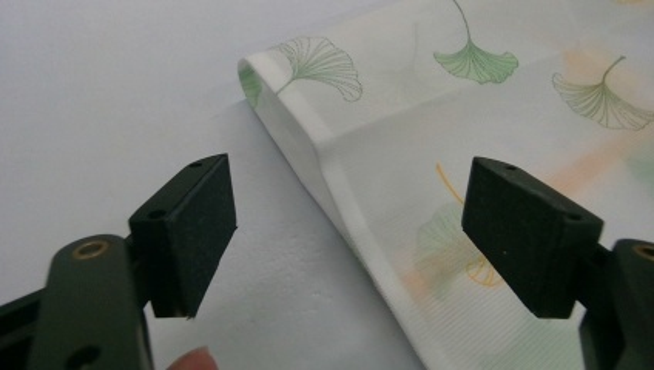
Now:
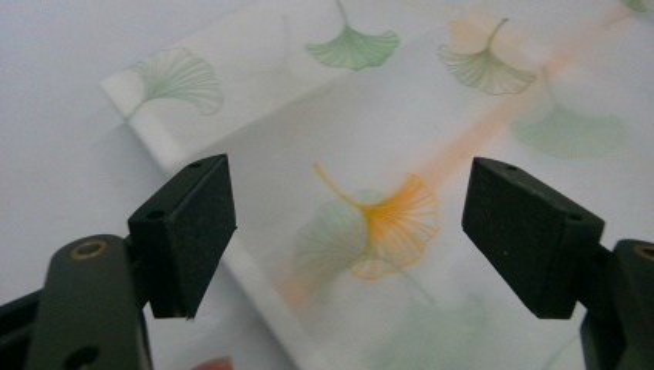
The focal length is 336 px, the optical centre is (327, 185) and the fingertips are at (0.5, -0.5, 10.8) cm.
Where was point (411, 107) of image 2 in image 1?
[527, 127]
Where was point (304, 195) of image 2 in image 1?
[427, 193]
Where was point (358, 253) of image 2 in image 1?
[475, 258]
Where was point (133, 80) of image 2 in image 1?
[280, 60]
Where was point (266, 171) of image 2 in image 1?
[394, 166]
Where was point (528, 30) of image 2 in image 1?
[647, 71]
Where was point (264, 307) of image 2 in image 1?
[389, 293]
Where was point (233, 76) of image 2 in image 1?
[367, 71]
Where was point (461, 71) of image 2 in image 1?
[575, 101]
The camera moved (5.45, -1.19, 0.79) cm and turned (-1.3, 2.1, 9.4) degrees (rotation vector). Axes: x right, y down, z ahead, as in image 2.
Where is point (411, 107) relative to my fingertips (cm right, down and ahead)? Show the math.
Match in image 1: (527, 127)
Lens distortion: small
Corrected for the turn = (527, 127) rotated by (1.3, -2.1, -9.4) degrees = (499, 90)
Parallax in x = 499 - 411 = 88 px
Pixels from centre = 499 - 327 = 172 px
Depth = (focal length · move right - pixels from centre · move ahead) / parallax = (336 · 5.45 - 172 · 0.79) / 88 = (1831.2 - 135.88) / 88 = 1695.32 / 88 = 19.3 cm
Right of the camera = (x - centre x) · depth / focal length = (411 - 327) · 19.3 / 336 = 4.8 cm
Down from the camera = (y - centre y) · depth / focal length = (107 - 185) · 19.3 / 336 = -4.5 cm
Offset = (right, down, depth) - fingertips = (4.8, -4.5, 19.3) - (0.5, -0.5, 10.8) = (4.3, -4.0, 8.5) cm
Between the fingers? no
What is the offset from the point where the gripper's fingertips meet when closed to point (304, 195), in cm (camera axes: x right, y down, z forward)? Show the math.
Match in image 1: (427, 193)
Lens distortion: small
Corrected for the turn = (427, 193) rotated by (1.3, -2.1, -9.4) degrees = (413, 170)
Parallax in x = 413 - 304 = 109 px
Pixels from centre = 413 - 327 = 86 px
Depth = (focal length · move right - pixels from centre · move ahead) / parallax = (336 · 5.45 - 86 · 0.79) / 109 = (1831.2 - 67.94) / 109 = 1763.26 / 109 = 16.2 cm
Right of the camera = (x - centre x) · depth / focal length = (304 - 327) · 16.2 / 336 = -1.1 cm
Down from the camera = (y - centre y) · depth / focal length = (195 - 185) · 16.2 / 336 = 0.5 cm
Offset = (right, down, depth) - fingertips = (-1.1, 0.5, 16.2) - (0.5, -0.5, 10.8) = (-1.6, 1.0, 5.4) cm
Between the fingers? no
